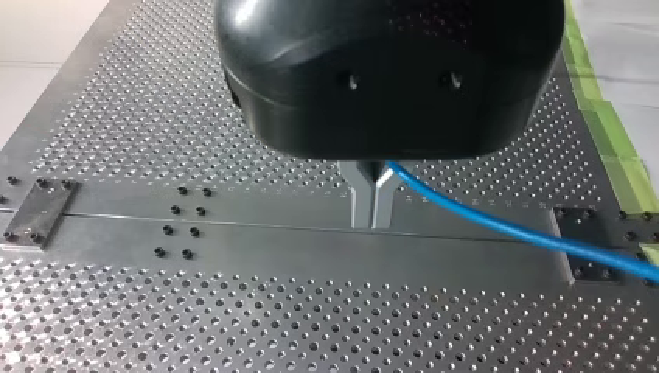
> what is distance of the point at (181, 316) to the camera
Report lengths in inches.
18.6 inches from the camera.
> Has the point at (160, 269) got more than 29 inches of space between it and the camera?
no
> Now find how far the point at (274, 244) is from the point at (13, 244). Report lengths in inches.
I get 11.2 inches.
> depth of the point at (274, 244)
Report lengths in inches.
Around 20.8 inches.
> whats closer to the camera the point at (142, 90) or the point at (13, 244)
The point at (13, 244) is nearer.
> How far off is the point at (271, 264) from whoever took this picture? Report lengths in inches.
Maybe 20.1 inches.
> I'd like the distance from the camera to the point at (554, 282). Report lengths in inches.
Close to 19.8 inches.
